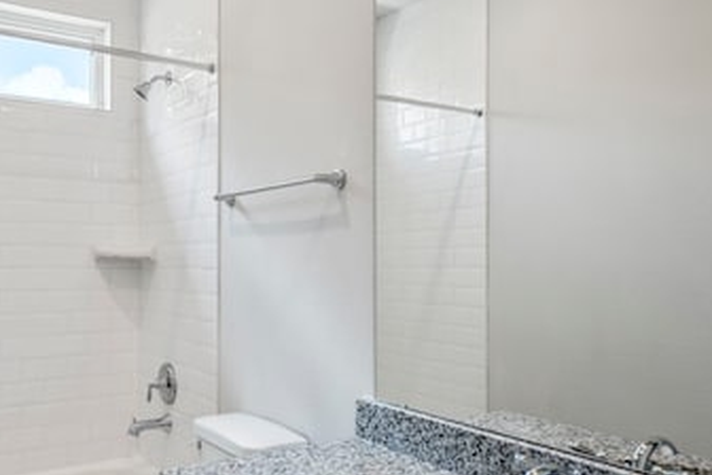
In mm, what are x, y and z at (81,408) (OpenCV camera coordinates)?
(-1292, 803, 2730)

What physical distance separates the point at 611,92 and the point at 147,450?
242cm

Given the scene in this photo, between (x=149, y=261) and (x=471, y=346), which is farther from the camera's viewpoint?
(x=149, y=261)

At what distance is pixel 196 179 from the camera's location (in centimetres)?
253

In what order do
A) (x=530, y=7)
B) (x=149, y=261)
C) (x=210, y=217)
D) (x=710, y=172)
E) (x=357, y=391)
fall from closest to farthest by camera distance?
(x=710, y=172) → (x=530, y=7) → (x=357, y=391) → (x=210, y=217) → (x=149, y=261)

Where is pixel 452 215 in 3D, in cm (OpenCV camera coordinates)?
(21, -5, 151)

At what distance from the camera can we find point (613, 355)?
1208 millimetres

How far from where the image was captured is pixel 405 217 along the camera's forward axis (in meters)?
1.60

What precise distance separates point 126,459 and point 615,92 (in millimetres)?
2577

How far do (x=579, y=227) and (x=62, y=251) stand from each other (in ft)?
7.51

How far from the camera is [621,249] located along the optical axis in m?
1.20

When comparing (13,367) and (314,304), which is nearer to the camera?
(314,304)

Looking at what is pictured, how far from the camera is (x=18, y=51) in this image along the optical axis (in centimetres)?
267

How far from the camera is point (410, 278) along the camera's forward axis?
1586 mm

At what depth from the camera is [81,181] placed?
2.80 m

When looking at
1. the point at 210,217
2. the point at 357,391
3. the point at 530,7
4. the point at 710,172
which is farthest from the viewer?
the point at 210,217

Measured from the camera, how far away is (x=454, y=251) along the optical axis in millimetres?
1503

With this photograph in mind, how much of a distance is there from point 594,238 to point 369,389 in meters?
0.69

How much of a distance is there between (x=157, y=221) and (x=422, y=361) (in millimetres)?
1714

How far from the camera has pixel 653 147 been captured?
1.16 m

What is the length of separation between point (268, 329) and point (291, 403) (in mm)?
266

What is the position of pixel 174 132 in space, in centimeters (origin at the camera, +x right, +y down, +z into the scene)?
(-80, -46, 269)

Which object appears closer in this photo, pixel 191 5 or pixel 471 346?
pixel 471 346
